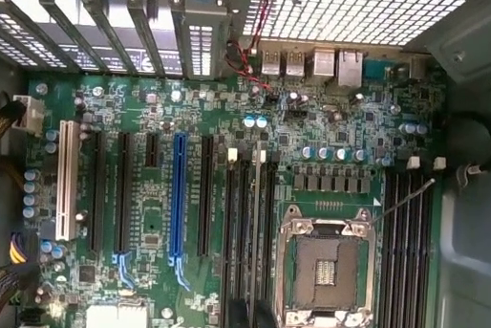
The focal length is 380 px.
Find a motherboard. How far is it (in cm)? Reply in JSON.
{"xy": [179, 198], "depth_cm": 28.0}
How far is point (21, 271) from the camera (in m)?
0.22
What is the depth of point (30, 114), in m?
0.26
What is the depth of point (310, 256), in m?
0.29
